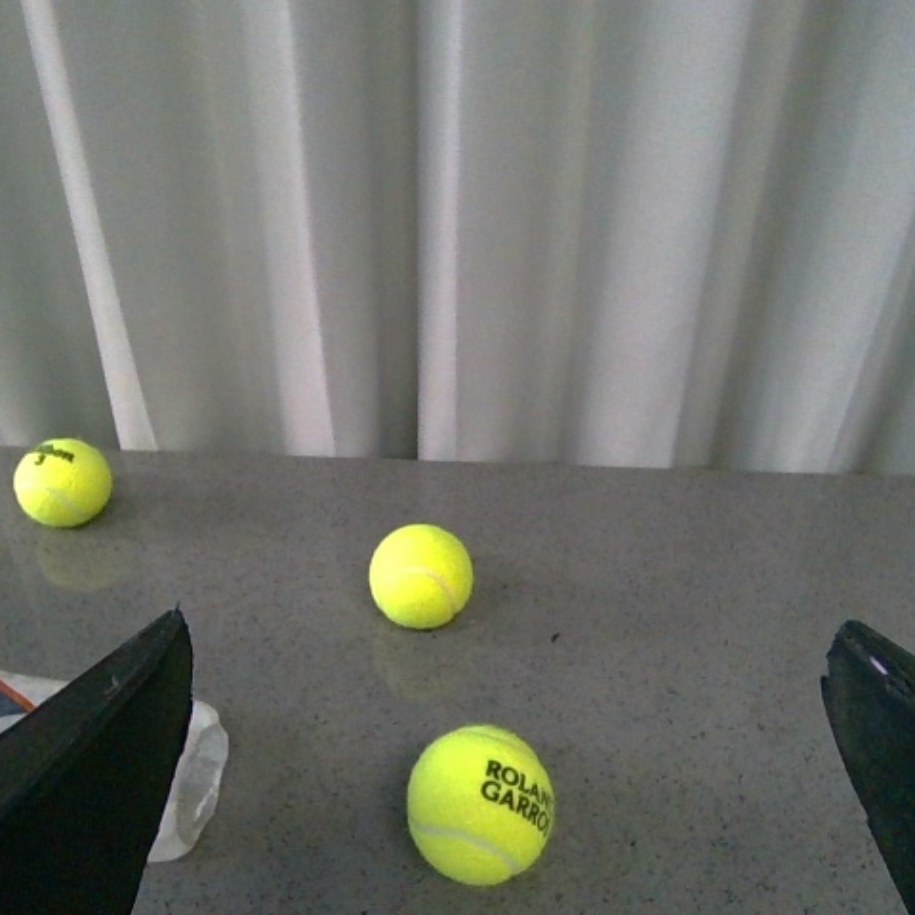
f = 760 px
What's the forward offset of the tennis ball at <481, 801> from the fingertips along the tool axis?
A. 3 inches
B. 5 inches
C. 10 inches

B. 5 inches

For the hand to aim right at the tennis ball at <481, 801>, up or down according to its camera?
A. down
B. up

A. down

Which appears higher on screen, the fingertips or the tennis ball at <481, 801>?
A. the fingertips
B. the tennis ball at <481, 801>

A. the fingertips

